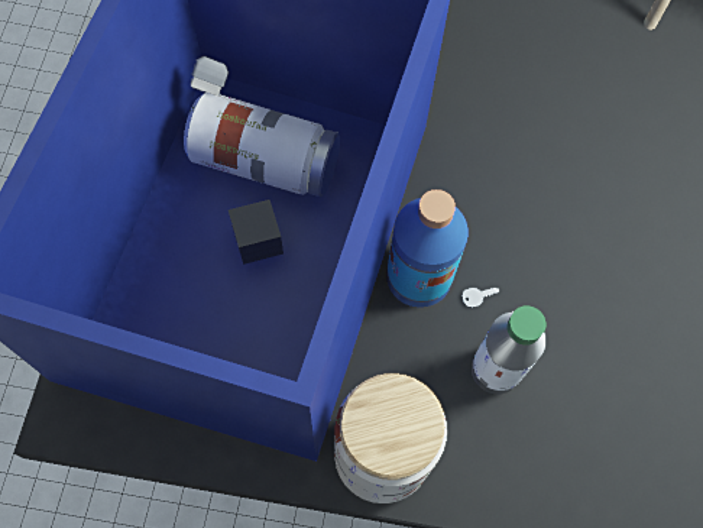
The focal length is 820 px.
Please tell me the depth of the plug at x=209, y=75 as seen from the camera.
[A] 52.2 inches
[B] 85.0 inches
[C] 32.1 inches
C
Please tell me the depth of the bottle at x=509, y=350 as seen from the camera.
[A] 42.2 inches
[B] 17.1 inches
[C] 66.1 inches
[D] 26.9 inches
D
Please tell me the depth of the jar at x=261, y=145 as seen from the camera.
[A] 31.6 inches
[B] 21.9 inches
A
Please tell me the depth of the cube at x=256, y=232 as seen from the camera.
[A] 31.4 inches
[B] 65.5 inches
A
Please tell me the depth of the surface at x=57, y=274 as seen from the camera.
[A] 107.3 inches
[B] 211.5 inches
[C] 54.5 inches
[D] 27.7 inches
D
